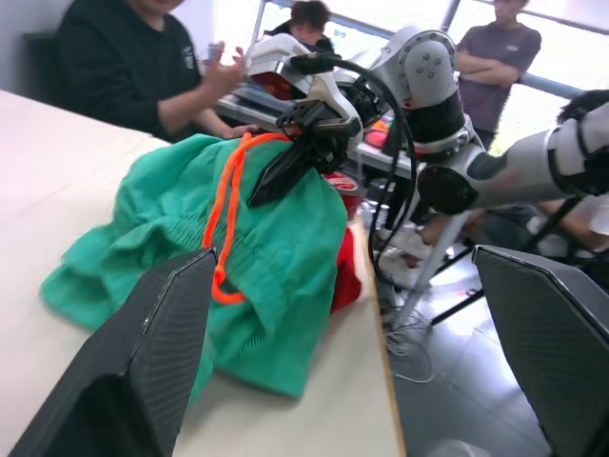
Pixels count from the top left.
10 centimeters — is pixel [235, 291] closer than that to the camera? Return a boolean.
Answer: False
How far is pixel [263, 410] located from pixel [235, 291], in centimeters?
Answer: 8.9 centimeters.
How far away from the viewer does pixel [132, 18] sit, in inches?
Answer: 35.0 inches.
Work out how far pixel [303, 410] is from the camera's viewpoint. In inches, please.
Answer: 11.0 inches.
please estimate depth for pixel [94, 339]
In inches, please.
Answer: 2.4 inches.
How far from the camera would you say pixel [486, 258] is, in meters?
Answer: 0.098 meters.
